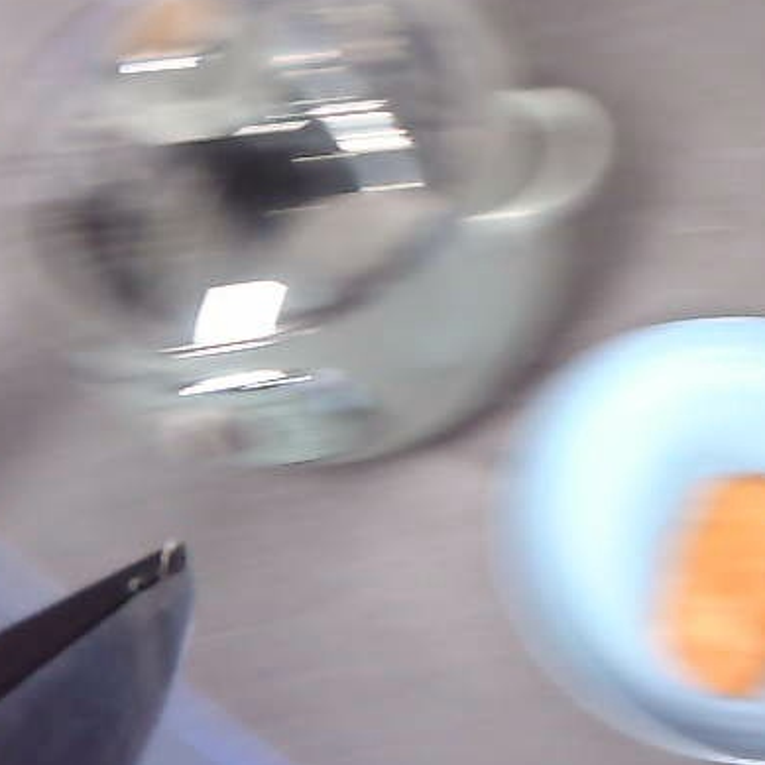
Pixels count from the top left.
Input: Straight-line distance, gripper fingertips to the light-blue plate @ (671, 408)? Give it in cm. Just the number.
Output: 31.0
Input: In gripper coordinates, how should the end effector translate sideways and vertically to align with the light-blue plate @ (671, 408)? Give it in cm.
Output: right 8.7, then down 8.9
